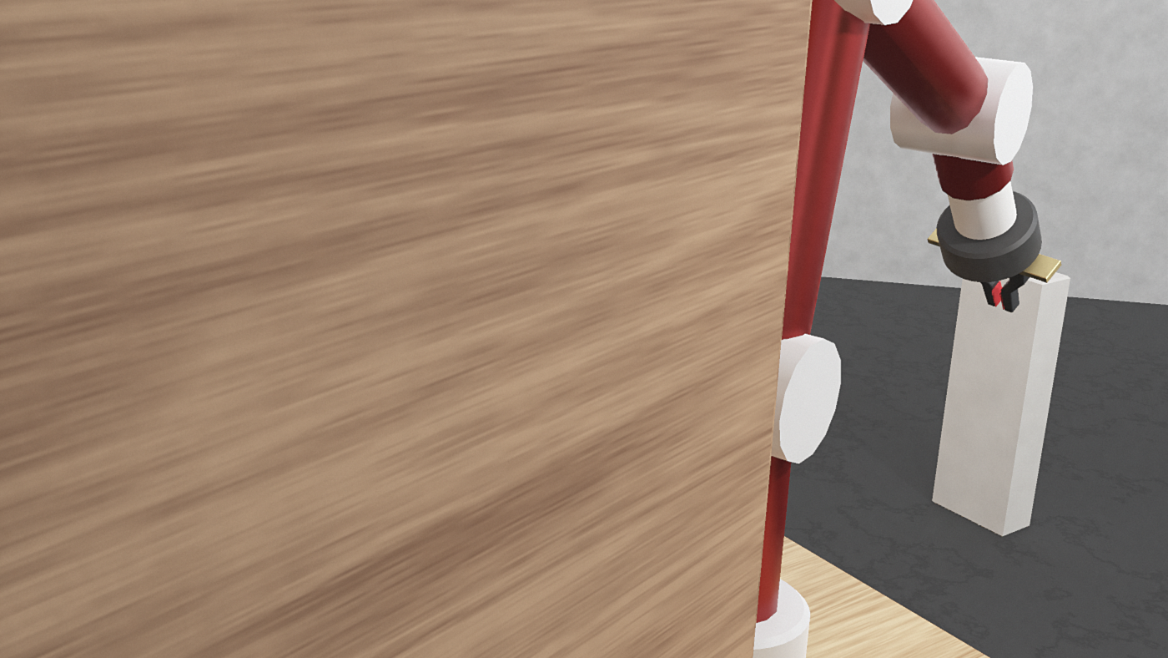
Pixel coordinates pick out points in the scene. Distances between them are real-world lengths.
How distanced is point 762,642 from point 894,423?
212.6 cm

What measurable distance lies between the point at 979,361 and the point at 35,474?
7.153 feet

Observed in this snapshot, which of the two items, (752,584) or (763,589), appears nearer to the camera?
(752,584)

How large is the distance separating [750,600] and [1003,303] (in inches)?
22.38

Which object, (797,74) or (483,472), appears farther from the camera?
(797,74)

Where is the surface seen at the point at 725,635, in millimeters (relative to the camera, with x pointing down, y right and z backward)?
(148, 68, -630)

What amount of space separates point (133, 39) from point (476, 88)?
12.1cm

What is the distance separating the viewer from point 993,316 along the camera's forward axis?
228.8cm

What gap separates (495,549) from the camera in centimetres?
46.9

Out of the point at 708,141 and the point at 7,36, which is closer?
the point at 7,36

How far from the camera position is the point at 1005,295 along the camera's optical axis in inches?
43.36

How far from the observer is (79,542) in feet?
1.086

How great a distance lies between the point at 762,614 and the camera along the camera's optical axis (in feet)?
2.617

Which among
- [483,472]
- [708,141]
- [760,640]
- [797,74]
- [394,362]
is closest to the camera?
[394,362]

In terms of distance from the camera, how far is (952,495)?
2.433 m

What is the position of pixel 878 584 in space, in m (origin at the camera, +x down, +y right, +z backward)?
(0.426, 0.491, -2.185)

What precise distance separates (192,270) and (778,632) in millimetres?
539

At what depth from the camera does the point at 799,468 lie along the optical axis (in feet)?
8.524

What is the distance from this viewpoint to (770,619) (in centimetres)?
80.3

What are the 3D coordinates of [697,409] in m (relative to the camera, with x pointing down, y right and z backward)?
(0.034, 0.049, -0.559)

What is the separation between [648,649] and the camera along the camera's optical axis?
574 mm

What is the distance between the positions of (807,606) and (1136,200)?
10.423 ft

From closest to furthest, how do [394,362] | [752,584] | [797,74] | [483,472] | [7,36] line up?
1. [7,36]
2. [394,362]
3. [483,472]
4. [797,74]
5. [752,584]
